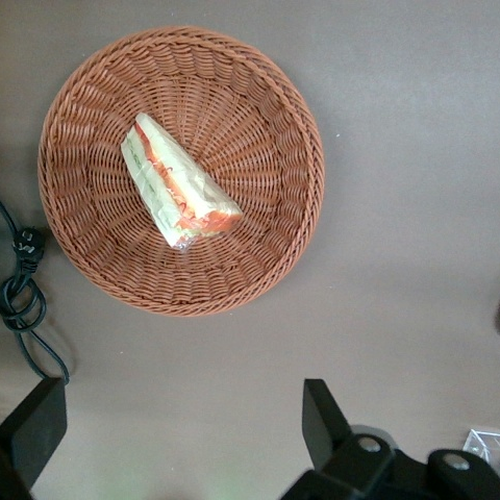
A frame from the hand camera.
The fingertips would come level with the round reddish-brown wicker basket at (282, 136) after a forward move of 282 millimetres.
The forward distance from the fingertips along the gripper's pointing direction to the sandwich at (177, 192) is 212 millimetres.
In the left-right direction, the sandwich at (177, 192) is displaced from the claw by 22 millimetres left.
To be in line with the round reddish-brown wicker basket at (282, 136), the fingertips should slide 82 millimetres right.
